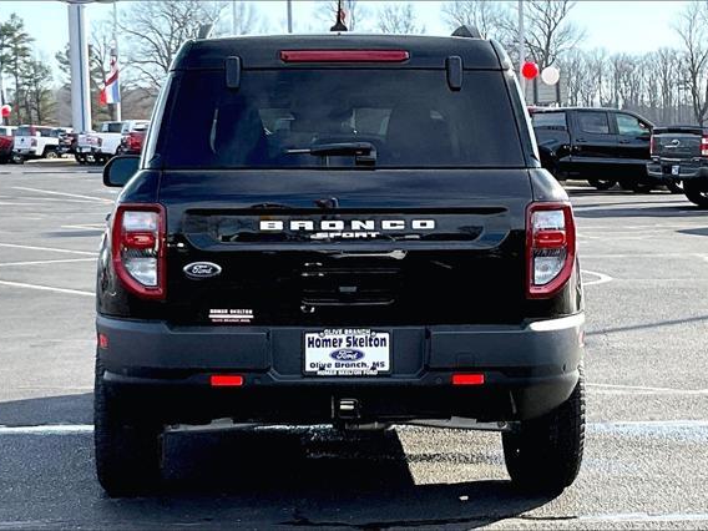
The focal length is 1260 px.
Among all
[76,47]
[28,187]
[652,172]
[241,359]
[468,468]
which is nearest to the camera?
[241,359]

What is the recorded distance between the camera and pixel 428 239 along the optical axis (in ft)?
15.6

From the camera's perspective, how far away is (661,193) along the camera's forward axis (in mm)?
29799

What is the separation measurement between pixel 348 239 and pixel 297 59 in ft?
2.81

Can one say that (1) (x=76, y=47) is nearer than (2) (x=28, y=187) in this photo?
No

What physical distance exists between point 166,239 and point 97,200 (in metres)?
24.4

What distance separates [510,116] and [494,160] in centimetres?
22

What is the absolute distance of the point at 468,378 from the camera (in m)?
4.73

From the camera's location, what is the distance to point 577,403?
5194 millimetres

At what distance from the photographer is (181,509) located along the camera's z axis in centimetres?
533

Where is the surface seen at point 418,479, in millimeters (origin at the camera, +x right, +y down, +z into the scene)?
(294, 980, 5797)

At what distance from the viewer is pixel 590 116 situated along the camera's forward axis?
96.3ft

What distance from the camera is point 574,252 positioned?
4.86 meters

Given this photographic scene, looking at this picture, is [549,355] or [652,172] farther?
[652,172]

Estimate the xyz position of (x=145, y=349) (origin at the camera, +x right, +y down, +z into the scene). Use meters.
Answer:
(-0.78, 0.31, 4.70)

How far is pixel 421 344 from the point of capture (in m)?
4.73

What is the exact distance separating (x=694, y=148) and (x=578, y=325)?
18892mm

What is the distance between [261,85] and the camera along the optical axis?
201 inches

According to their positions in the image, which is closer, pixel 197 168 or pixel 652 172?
pixel 197 168

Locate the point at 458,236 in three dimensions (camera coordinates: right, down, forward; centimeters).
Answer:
(39, -11, 477)

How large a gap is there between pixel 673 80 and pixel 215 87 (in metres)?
78.3

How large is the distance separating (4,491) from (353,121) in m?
2.27

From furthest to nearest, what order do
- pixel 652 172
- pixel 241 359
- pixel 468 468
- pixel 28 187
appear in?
pixel 28 187 > pixel 652 172 > pixel 468 468 > pixel 241 359
